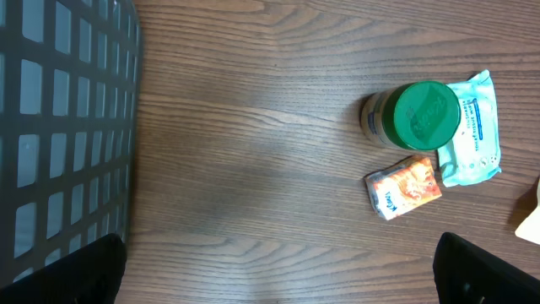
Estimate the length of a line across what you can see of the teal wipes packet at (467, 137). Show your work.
Physical size ~ 12.2 cm
Edges: (463, 82), (472, 183)
Size in the image = sqrt((472 - 463)**2 + (183 - 82)**2) = 101 px
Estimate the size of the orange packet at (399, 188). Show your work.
Physical size ~ 7.7 cm
Edges: (371, 200), (433, 174)
Size in the image = sqrt((433 - 371)**2 + (200 - 174)**2) = 67 px
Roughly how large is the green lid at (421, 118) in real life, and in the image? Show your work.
Physical size ~ 5.9 cm
Edges: (421, 82), (421, 149)
Size in the image = 149 - 82 = 67 px
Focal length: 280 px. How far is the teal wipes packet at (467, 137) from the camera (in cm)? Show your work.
Distance from the camera = focal length * physical size / size in the image = 280 * 12.2 / 101 = 33.8 cm
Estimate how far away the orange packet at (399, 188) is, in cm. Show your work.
Distance from the camera = focal length * physical size / size in the image = 280 * 7.7 / 67 = 32.2 cm
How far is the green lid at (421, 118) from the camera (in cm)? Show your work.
Distance from the camera = focal length * physical size / size in the image = 280 * 5.9 / 67 = 24.7 cm
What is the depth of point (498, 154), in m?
0.318
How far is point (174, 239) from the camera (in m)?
0.336
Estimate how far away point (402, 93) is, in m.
0.240
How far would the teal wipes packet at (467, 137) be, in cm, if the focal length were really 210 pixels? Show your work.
Distance from the camera = focal length * physical size / size in the image = 210 * 12.2 / 101 = 25.4 cm
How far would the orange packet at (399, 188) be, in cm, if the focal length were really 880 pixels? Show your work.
Distance from the camera = focal length * physical size / size in the image = 880 * 7.7 / 67 = 101.1 cm
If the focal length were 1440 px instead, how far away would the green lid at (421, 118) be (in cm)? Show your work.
Distance from the camera = focal length * physical size / size in the image = 1440 * 5.9 / 67 = 126.8 cm
